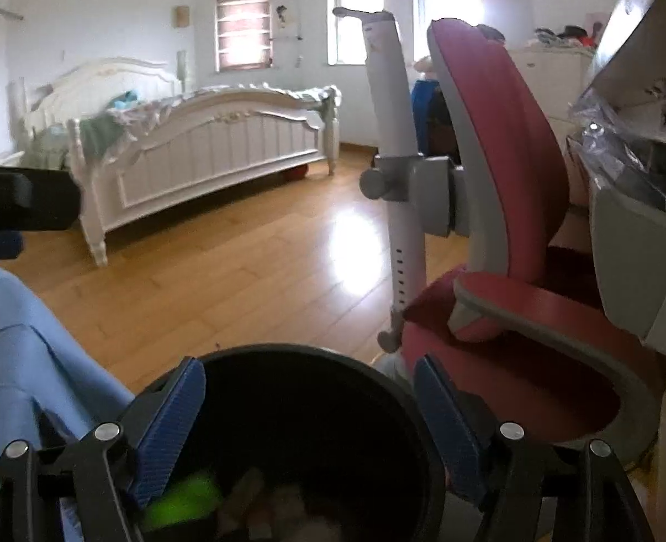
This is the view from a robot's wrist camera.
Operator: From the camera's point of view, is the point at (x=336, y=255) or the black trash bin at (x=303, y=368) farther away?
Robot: point at (x=336, y=255)
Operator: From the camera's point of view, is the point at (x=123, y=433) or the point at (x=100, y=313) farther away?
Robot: point at (x=100, y=313)
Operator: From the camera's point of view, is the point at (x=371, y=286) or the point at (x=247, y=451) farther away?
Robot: point at (x=371, y=286)
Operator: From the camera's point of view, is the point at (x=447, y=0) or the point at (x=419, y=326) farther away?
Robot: point at (x=447, y=0)
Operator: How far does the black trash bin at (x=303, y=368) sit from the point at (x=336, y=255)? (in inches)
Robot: 47.1
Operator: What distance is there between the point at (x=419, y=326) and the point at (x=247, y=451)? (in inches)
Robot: 11.4
